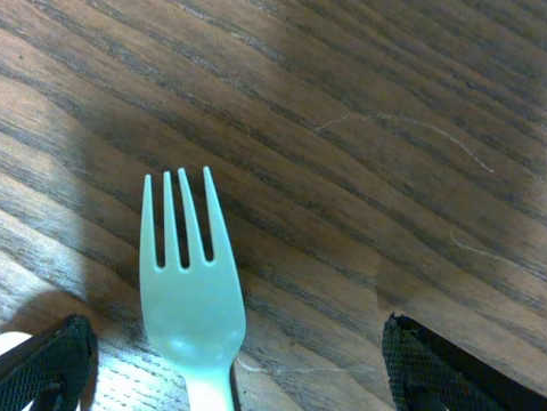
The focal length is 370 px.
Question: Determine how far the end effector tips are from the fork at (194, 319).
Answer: 1.1 centimeters

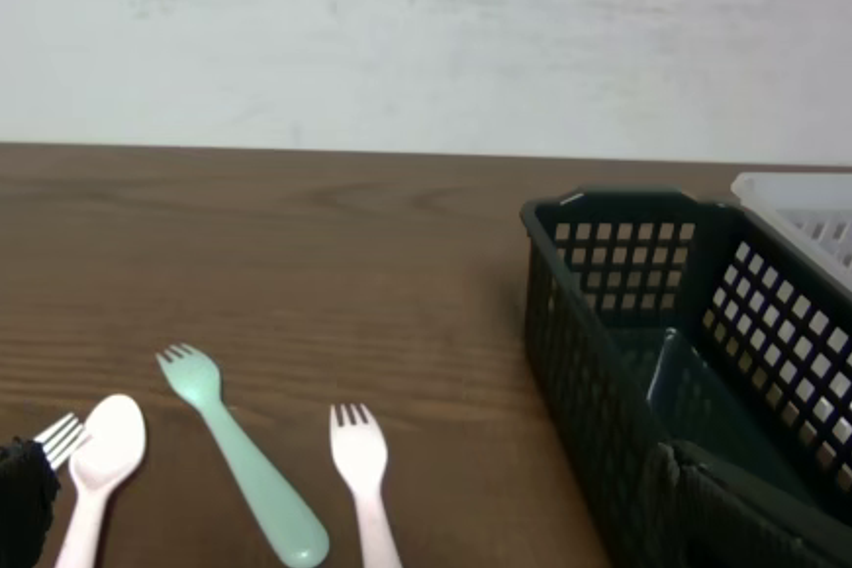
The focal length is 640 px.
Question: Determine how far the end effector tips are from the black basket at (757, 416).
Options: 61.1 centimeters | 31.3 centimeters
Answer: 31.3 centimeters

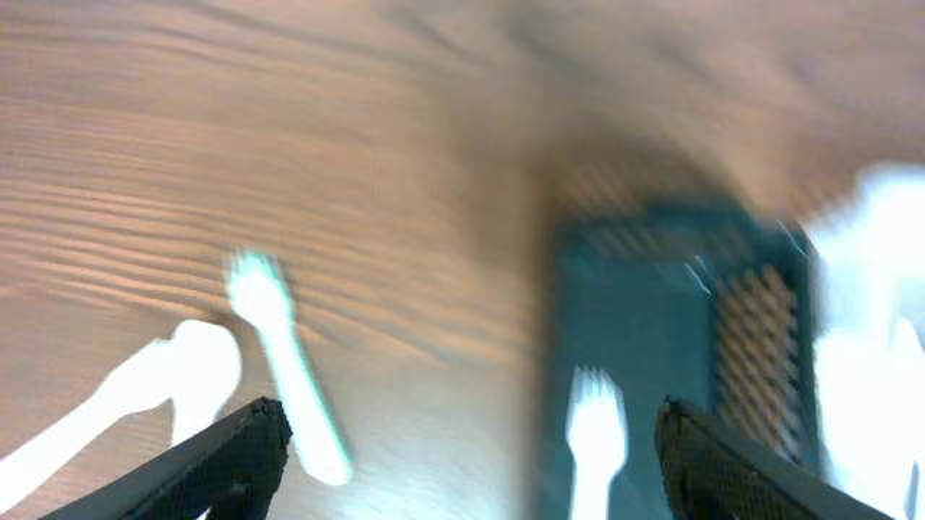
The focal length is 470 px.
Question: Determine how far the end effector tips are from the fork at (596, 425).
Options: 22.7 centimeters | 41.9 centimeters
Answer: 22.7 centimeters

